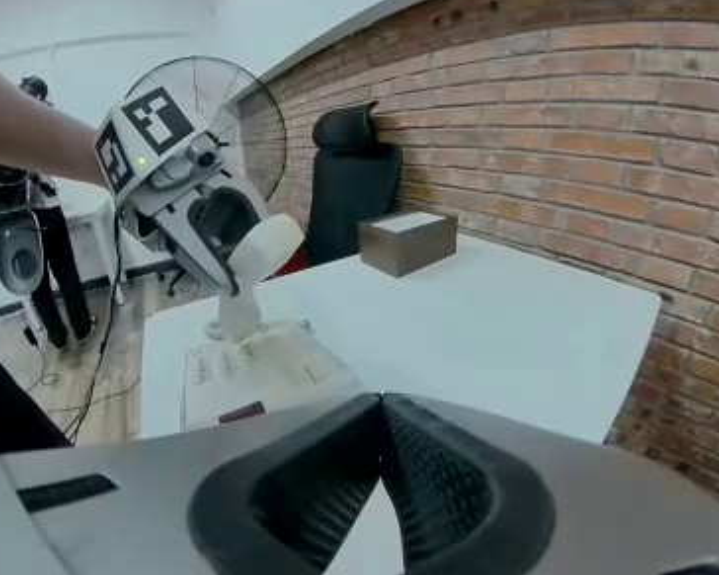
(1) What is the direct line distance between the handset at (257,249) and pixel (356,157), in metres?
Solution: 0.889
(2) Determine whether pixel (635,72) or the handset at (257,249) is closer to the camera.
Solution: handset at (257,249)
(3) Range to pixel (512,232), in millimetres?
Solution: 730
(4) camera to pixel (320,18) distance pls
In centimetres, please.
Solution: 86.8
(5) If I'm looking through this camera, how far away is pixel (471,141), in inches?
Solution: 29.0
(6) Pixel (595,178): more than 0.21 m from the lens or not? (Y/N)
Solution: Y
